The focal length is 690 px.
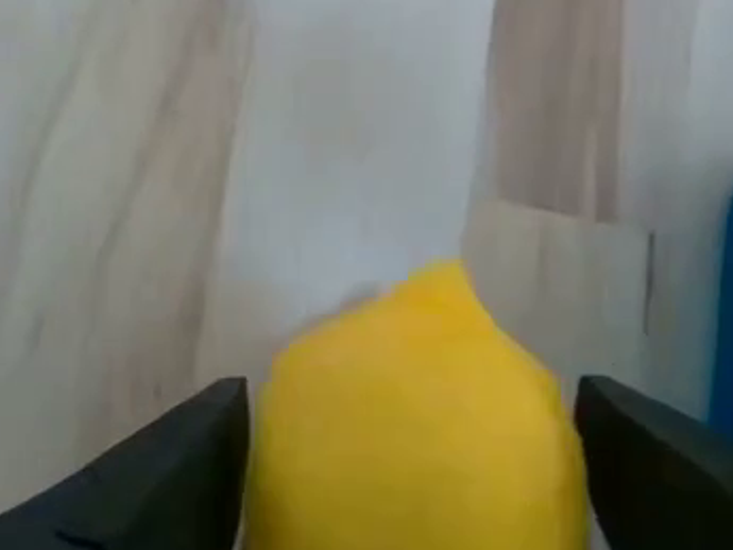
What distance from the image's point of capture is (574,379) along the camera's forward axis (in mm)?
129

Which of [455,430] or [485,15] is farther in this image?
[485,15]

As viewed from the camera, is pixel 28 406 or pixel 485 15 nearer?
pixel 28 406

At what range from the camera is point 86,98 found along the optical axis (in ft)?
0.38

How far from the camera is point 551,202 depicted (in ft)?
0.43

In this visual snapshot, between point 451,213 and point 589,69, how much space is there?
0.137 feet

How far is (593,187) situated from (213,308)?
76mm

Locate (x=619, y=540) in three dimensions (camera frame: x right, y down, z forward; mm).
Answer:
(34, 36, 92)

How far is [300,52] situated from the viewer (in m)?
0.12

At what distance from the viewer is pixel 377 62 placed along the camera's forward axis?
0.419 feet

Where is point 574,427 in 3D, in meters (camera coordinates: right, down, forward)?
(0.031, 0.023, 0.103)

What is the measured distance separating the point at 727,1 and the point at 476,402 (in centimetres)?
11.3

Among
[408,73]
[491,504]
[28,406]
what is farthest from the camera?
[408,73]

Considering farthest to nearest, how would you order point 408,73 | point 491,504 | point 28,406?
point 408,73
point 28,406
point 491,504

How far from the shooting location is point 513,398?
0.291ft

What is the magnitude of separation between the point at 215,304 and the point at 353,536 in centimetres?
4.9

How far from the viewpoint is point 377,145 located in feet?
0.41

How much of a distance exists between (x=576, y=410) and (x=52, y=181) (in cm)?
9.3

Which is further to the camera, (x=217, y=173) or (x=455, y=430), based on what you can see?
(x=217, y=173)

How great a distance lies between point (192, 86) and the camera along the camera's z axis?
0.12 metres

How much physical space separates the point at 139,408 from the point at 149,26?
65 mm

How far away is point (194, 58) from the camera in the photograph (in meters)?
0.12

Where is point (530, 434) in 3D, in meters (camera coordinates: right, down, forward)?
(0.021, 0.020, 0.087)
